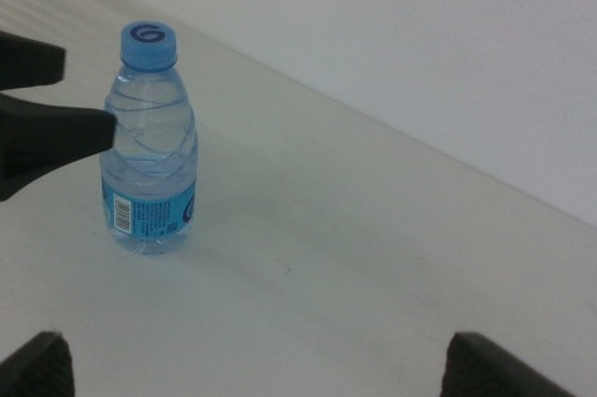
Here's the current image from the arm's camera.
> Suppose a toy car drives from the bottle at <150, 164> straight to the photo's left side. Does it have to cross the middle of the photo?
no
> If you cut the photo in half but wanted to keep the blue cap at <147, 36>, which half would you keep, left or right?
left
